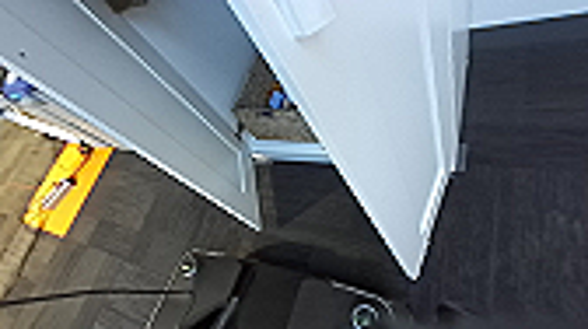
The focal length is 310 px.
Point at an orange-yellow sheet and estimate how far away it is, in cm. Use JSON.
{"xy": [54, 222], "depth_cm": 185.0}
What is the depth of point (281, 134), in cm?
122.8
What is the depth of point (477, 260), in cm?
86.4
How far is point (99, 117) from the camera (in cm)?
65.6
